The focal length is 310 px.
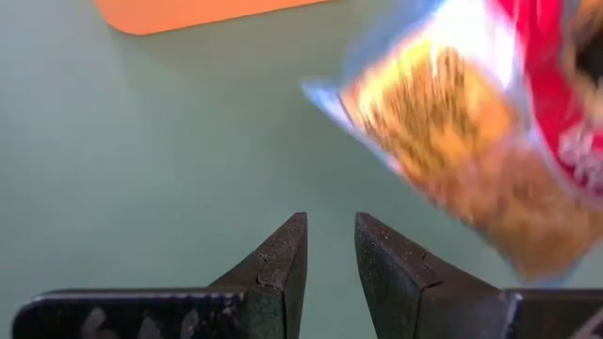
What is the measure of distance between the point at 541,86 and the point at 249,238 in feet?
0.42

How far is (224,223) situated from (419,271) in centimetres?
10.7

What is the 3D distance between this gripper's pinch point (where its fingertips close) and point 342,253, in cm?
5.5

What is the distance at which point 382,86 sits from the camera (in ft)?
0.30

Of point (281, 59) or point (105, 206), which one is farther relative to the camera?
point (281, 59)

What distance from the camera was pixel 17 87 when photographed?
0.486 feet

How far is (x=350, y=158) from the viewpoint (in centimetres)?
17.7

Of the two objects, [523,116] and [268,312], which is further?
[523,116]

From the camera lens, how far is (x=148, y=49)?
0.557ft

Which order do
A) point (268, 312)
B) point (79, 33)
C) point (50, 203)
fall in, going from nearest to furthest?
point (268, 312) < point (50, 203) < point (79, 33)

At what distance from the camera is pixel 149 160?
15.2 cm

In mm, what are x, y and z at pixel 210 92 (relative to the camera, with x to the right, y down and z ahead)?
(-52, -45, 170)

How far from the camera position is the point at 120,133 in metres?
0.15

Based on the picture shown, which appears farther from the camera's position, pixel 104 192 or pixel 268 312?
pixel 104 192

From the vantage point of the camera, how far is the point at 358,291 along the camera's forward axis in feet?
0.51

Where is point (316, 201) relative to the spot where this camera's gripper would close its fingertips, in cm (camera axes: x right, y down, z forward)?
(-0.4, -0.4, 5.5)

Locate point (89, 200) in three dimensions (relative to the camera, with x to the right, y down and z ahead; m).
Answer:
(-0.099, 0.013, 0.140)

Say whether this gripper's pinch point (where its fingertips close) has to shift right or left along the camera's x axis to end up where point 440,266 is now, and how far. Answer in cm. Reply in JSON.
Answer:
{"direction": "right", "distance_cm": 2.0}

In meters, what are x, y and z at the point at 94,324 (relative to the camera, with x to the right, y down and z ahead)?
(-0.025, 0.018, 0.037)

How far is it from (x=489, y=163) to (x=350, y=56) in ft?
0.44

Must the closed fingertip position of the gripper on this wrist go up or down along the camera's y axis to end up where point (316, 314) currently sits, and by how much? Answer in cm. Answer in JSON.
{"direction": "down", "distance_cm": 4.9}

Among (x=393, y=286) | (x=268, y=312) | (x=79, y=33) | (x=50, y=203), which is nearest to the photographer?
(x=268, y=312)

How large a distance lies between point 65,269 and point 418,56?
0.527 ft

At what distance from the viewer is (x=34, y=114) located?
0.479ft

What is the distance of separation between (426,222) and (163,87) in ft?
0.54

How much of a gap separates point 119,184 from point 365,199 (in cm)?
12.6

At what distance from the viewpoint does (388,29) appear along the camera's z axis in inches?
8.48
